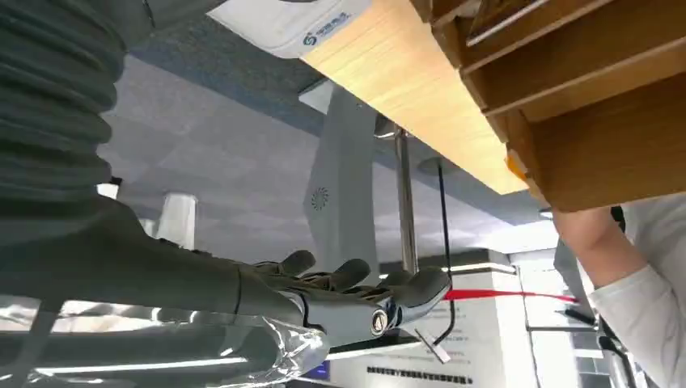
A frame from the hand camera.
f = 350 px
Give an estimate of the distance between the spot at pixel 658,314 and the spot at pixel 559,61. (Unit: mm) A string stretched from the spot at pixel 658,314 to the spot at pixel 559,61 would measure 669 mm.
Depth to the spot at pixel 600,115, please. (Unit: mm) The spot at pixel 600,115 is at a depth of 208 mm.
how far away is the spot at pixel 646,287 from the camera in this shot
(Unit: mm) The depth of the spot at pixel 646,287 is 600 mm.
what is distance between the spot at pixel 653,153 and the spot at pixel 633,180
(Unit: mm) The straight-line distance between the spot at pixel 653,153 and the spot at pixel 633,180 is 17 mm.
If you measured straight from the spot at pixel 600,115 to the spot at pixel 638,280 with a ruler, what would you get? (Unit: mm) The distance of the spot at pixel 600,115 from the spot at pixel 638,280 is about 570 mm.
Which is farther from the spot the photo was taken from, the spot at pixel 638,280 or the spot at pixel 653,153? Of the spot at pixel 638,280 and the spot at pixel 653,153, the one with the larger depth is the spot at pixel 638,280.
